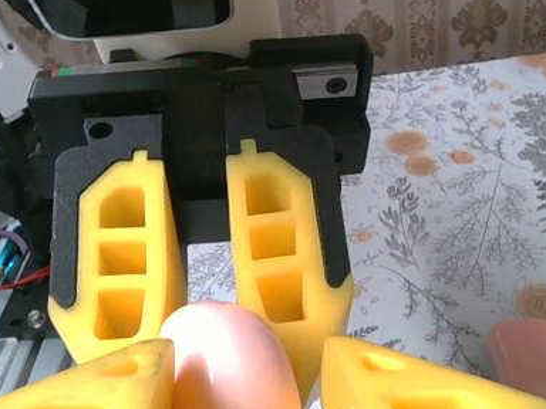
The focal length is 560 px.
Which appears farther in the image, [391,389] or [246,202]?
[246,202]

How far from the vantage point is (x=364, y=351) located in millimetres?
86

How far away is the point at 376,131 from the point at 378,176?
0.257 ft

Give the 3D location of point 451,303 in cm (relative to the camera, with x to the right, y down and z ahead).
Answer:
(12.3, 6.8, 39.9)

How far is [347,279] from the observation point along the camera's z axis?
12.2 cm

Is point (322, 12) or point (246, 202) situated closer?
point (246, 202)

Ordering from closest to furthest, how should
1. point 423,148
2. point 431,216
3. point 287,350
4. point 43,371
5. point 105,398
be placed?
1. point 105,398
2. point 287,350
3. point 43,371
4. point 431,216
5. point 423,148

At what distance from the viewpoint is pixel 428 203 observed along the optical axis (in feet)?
1.57

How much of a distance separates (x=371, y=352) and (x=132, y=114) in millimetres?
97

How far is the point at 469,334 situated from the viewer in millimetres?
378

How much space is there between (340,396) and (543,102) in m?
0.57

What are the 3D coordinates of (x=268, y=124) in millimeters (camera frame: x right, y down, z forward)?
(-1, -21, 141)

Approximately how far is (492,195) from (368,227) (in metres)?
0.11

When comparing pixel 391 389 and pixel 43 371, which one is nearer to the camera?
pixel 391 389

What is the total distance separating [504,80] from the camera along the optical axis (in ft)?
2.02

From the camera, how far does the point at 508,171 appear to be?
1.627 feet

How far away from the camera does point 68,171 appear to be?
0.13 meters

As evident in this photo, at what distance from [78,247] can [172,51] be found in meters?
0.07

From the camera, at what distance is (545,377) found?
33.1 cm

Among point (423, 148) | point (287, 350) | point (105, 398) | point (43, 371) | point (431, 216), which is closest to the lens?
point (105, 398)

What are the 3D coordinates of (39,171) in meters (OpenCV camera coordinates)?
(-0.175, -0.025, 0.407)

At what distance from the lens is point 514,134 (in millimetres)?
536

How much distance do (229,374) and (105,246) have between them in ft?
0.16
